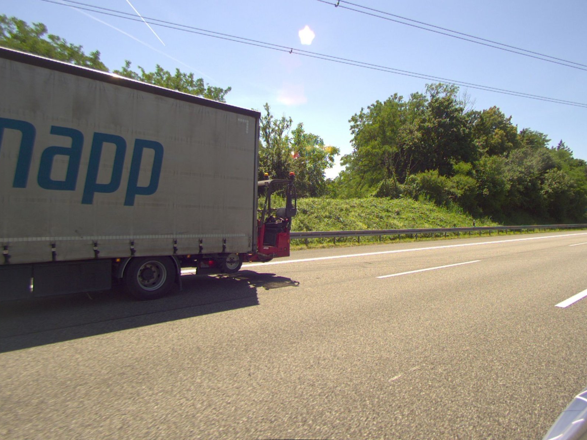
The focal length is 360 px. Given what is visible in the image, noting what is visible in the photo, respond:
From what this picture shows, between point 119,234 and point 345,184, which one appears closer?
point 119,234

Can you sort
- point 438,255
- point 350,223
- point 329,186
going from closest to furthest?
point 438,255 < point 350,223 < point 329,186

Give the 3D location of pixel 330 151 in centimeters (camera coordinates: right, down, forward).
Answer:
(334, -596, 3305)

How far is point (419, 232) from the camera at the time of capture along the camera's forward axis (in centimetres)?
2690

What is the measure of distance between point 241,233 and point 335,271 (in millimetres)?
3302

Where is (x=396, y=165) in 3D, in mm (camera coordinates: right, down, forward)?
(13682, -6964, 48221)

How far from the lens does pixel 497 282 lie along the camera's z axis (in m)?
8.21

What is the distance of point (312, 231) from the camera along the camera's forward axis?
820 inches

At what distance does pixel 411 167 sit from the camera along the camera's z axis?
155ft

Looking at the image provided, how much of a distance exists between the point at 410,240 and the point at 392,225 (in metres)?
4.04

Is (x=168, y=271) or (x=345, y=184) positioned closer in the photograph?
(x=168, y=271)

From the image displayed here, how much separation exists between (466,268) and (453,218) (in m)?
24.8

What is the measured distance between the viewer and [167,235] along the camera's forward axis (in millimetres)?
6584

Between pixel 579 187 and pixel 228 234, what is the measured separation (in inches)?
2785

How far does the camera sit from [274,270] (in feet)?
32.7

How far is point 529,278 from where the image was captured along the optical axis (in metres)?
8.75

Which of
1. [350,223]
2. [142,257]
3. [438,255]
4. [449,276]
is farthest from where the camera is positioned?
[350,223]

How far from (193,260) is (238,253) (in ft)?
3.14

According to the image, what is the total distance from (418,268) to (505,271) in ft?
7.30

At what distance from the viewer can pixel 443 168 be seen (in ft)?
147

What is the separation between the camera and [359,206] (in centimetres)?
2886

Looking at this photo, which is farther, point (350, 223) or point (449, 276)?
point (350, 223)

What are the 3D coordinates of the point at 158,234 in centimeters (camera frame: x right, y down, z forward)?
(-240, 24, 648)
